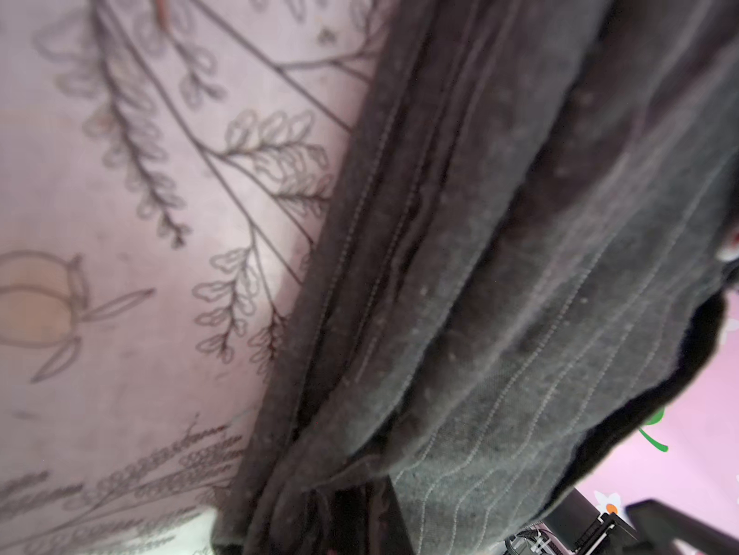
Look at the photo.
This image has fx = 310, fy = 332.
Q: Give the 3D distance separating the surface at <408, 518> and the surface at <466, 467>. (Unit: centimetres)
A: 2.6 centimeters
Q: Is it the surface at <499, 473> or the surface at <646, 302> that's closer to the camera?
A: the surface at <646, 302>
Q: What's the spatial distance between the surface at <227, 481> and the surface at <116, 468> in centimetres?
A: 2.6 centimeters
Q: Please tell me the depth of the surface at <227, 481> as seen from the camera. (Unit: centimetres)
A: 7.5 centimeters
